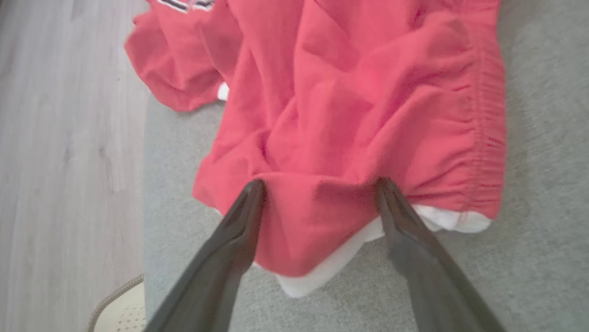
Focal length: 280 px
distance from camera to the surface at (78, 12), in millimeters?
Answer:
1292 millimeters.
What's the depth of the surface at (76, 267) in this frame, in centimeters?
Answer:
80.8 centimeters.
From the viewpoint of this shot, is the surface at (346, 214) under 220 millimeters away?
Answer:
Yep.
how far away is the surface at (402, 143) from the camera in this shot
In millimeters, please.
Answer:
99 millimeters.
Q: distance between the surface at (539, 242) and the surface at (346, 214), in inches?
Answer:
3.3 inches.
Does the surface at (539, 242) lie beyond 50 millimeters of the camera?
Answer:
Yep.
